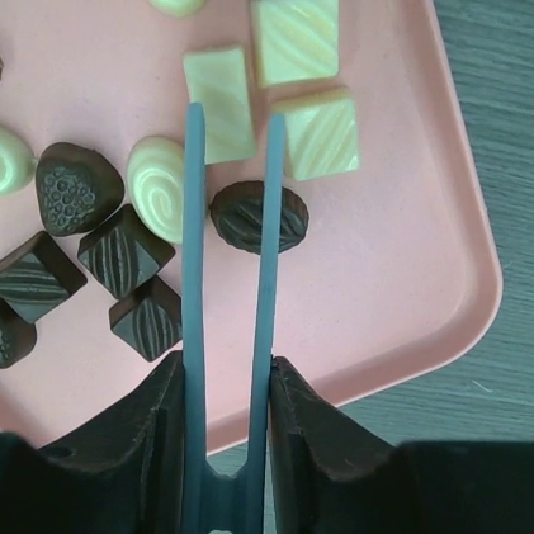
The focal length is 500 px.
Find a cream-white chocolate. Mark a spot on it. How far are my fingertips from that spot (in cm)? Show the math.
Where the fingertips would meet: pixel (229, 364), depth ≈ 14.9 cm
Cream-white chocolate: pixel (320, 119), depth ≈ 15.7 cm
Ahead = object depth - fingertip depth = 15.7 - 14.9 = 0.8 cm
Right of the fingertips ≈ 2.8 cm
Down from the fingertips ≈ -7.6 cm
Distance = √(ahead² + right² + down²) = √(0.8² + 2.8² + (-7.6)²) = 8.1 cm
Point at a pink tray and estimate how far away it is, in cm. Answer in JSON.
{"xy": [391, 288], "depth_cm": 20.2}
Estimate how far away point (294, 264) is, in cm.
19.7
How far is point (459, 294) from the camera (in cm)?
20.4
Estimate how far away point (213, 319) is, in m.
0.21
